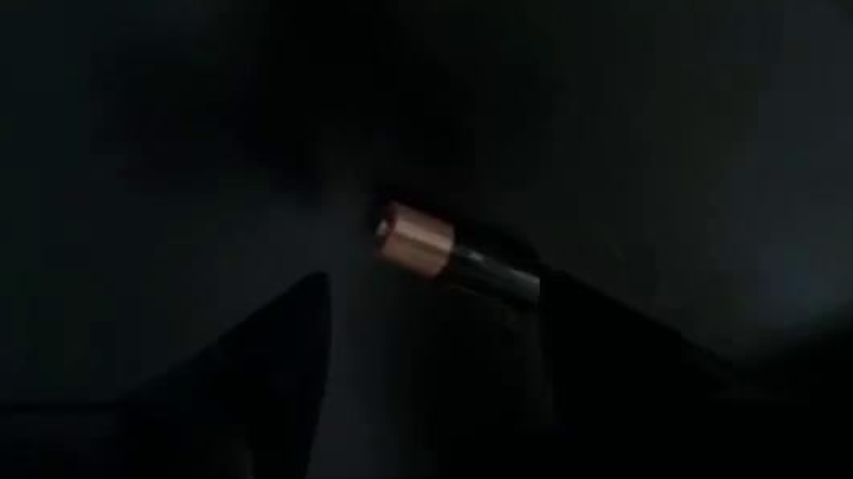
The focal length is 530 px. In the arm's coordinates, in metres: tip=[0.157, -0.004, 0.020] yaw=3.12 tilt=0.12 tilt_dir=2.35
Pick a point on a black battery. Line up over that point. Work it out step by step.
Black battery: at (455, 253)
Spot straight below the gripper: (413, 242)
Gap right in the picture ≈ 0.011 m
Gap up in the picture ≈ -0.005 m
Picture right, in the arm's axes = (cos(yaw), sin(yaw)) = (cos(3.12), sin(3.12)) = (-1.000, 0.022)
Picture up, in the arm's axes = (-sin(yaw), cos(yaw)) = (-0.022, -1.000)
Move = gap right * picture right + gap up * picture up = 0.011 * (-1.000, 0.022) + (-0.005) * (-0.022, -1.000) = (-0.011, 0.005) m
New position = tip + move = (0.157, -0.004) + (-0.011, 0.005) = (0.146, 0.001) m
Distance to move = sqrt((-0.011)^2 + 0.005^2) = 0.012 m
Already lined up (within 0.02 m)? 0.012 < 0.02, so yes
